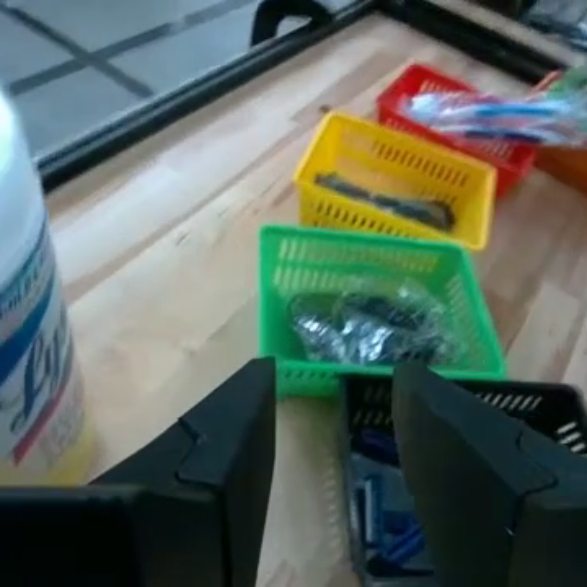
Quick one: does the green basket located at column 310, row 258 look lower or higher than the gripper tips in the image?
Higher.

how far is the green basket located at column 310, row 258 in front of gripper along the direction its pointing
Around 26.8 cm.

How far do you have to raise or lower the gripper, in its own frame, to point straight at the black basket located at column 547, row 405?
Down: 12.0 cm.

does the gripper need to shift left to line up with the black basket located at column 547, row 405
No.

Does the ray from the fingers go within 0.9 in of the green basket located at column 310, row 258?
No.

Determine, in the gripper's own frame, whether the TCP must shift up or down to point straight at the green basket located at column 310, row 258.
Down.

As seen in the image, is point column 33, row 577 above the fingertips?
No.

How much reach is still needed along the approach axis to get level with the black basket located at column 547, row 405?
Around 19.2 cm.

